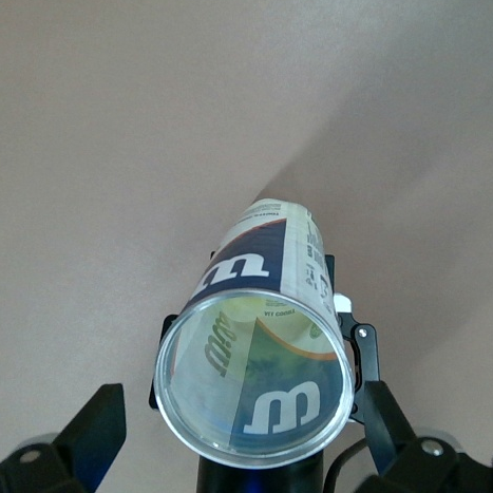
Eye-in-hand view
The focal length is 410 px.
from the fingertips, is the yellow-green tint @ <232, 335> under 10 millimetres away No.
